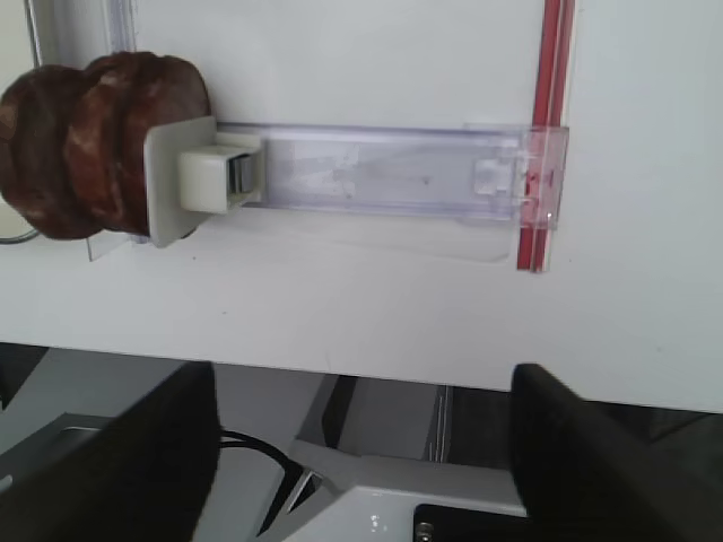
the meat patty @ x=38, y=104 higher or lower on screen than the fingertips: higher
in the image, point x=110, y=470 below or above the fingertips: below
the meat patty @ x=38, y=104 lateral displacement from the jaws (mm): left: 99
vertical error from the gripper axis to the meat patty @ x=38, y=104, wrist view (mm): up: 54
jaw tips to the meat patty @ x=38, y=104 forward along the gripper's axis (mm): 77
